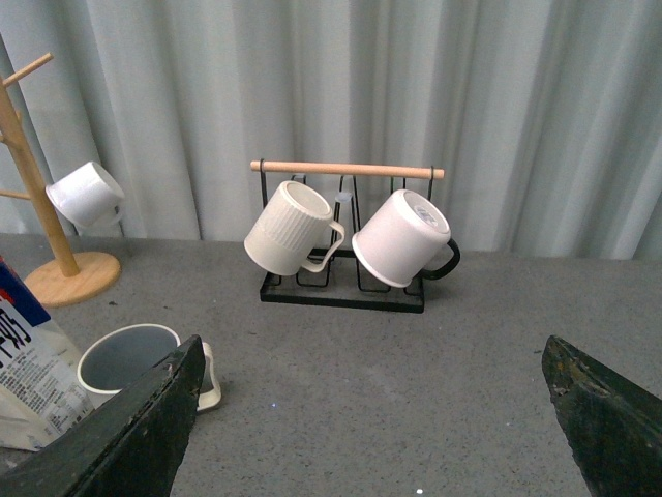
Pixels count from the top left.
- less depth (pixel [265, 134] vs pixel [552, 446]): pixel [552, 446]
- d(pixel [401, 74], pixel [86, 407]): 56.2cm
- direct distance pixel [552, 446]–pixel [173, 303]: 47.8cm
- sensor-to-pixel [16, 157] distance: 50.1cm
- pixel [86, 407] distance to camera: 35.9cm
- pixel [607, 378] to pixel [16, 157] straight line: 62.6cm
- camera range to pixel [173, 303]: 56.8cm
- farther target (pixel [401, 74], pixel [607, 378]): pixel [401, 74]
